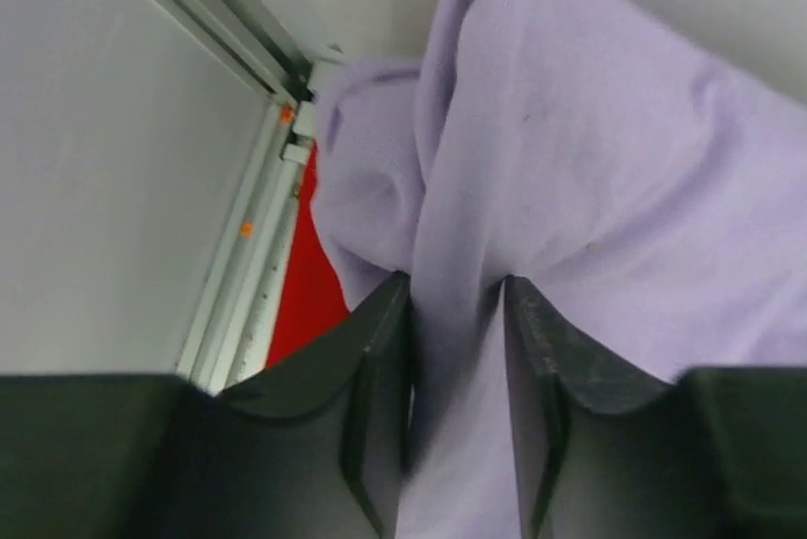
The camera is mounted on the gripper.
How far the fingers are from the purple cloth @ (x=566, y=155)? Reply in plain English.
The purple cloth lies roughly 4.7cm from the fingertips.
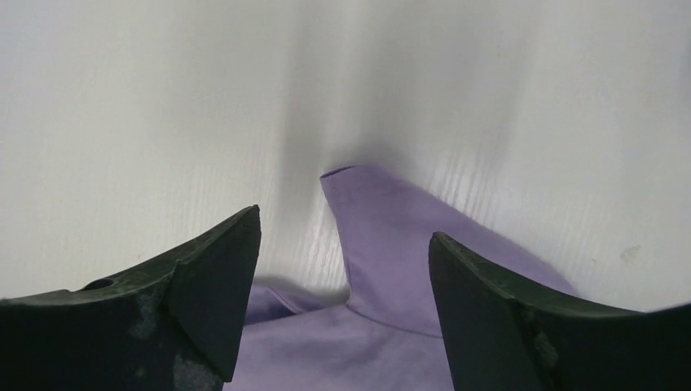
How far the fingers are from the purple cloth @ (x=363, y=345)? Reply in plain English.
The purple cloth lies roughly 12.6cm from the fingertips.
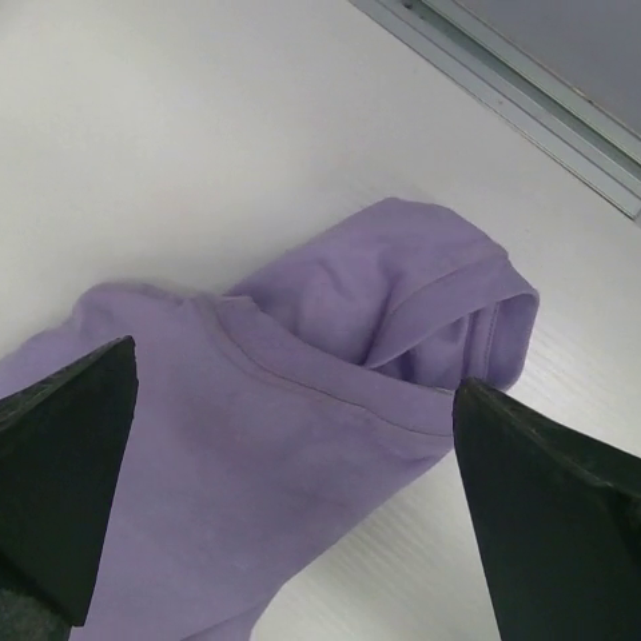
How far the fingers are from the purple cloth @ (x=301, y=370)? Reply in plain English.
The purple cloth lies roughly 9.1cm from the fingertips.
